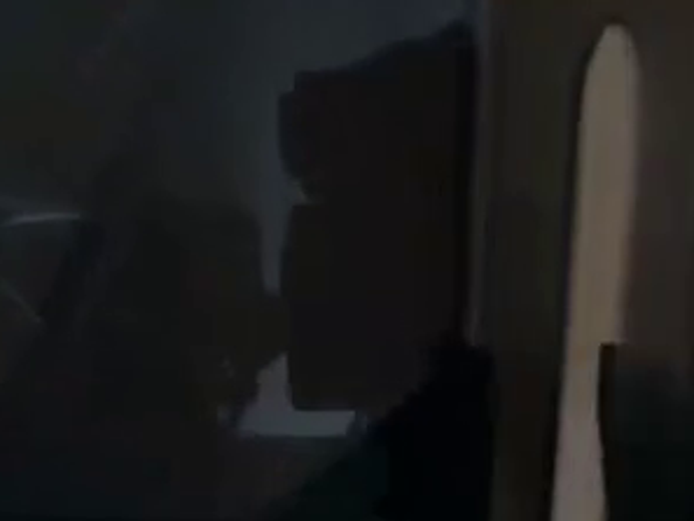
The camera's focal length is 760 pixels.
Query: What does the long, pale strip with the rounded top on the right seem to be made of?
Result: It looks like it could be wood or plastic, but the photo is too dark and blurry to be sure.
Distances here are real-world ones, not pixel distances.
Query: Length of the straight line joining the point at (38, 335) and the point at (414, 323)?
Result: 6.2 cm
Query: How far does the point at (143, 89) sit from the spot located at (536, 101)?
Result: 6.3 cm
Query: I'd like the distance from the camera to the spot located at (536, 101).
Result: 12.3 cm
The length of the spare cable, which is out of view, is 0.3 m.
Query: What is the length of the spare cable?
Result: The spare cable is 0.3 m long.
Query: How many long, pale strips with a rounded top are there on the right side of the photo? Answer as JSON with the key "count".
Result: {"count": 1}
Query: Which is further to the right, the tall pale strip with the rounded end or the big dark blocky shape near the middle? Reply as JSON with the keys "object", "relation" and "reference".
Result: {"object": "tall pale strip with the rounded end", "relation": "to the right of", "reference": "big dark blocky shape"}
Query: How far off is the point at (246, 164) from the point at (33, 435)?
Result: 5.8 cm
